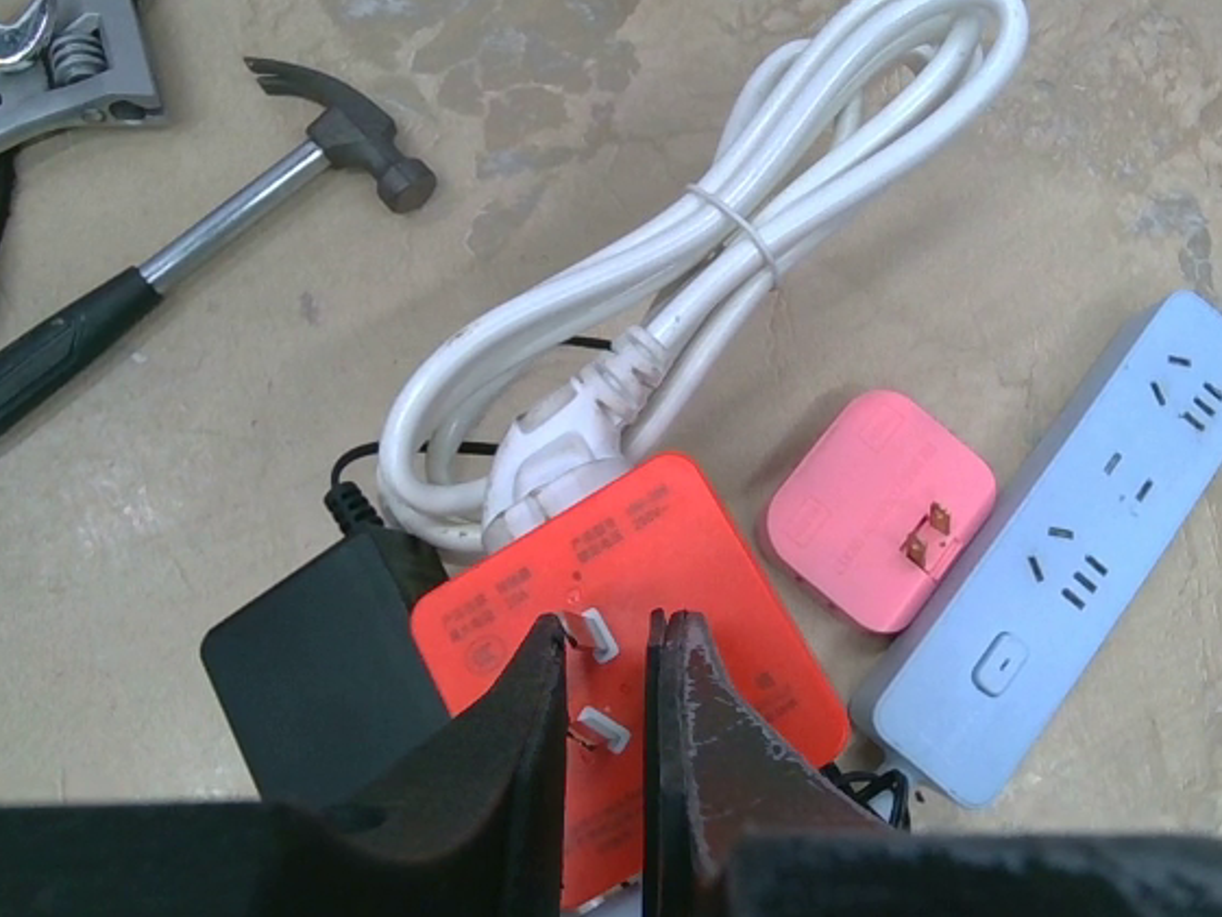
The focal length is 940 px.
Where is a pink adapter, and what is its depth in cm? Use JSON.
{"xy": [878, 508], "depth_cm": 27.9}
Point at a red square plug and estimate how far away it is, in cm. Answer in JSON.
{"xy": [667, 573], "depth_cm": 15.6}
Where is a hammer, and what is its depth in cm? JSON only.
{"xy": [153, 266], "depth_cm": 27.2}
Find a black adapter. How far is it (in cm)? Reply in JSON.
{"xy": [312, 671], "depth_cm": 17.0}
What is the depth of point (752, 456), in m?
0.295
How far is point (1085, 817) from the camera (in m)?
0.288
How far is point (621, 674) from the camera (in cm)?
15.3
